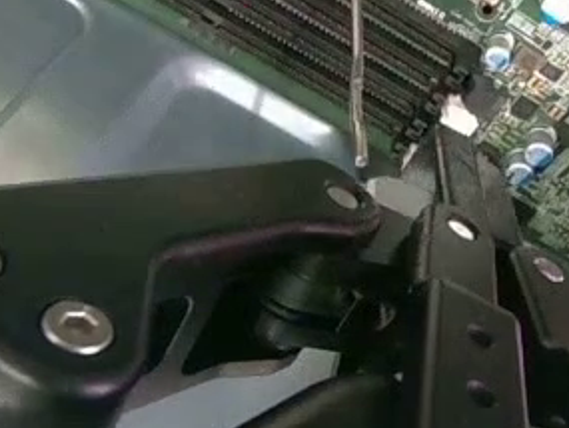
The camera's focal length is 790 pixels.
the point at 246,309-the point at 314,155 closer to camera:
point at 246,309
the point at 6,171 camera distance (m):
0.186
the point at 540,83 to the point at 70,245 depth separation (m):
0.127
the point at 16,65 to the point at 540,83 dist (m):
0.136
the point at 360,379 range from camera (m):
0.086
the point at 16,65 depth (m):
0.207
